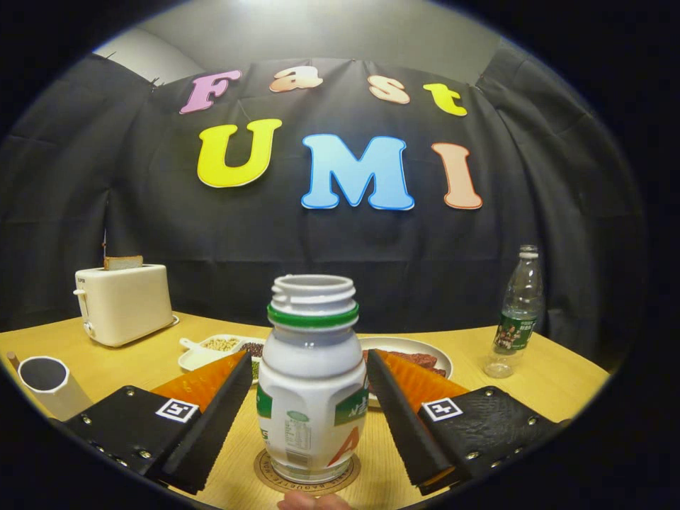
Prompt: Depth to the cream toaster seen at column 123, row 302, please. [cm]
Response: 28.3 centimeters

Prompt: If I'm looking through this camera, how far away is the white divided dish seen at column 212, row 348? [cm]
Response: 31.9 centimeters

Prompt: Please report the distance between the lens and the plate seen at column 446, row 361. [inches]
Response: 11.6 inches

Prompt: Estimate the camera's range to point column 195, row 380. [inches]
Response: 3.4 inches

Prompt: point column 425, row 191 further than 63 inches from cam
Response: nope

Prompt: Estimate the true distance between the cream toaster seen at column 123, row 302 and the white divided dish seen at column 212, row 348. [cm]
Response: 20.8 centimeters

